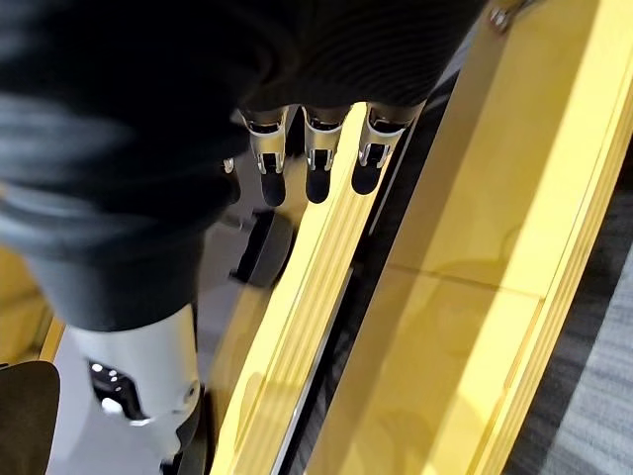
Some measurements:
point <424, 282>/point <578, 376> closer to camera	point <578, 376>
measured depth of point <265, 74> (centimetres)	6
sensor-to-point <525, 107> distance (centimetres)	50
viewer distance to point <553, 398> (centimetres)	45
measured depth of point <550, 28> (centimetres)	50
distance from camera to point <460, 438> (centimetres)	46
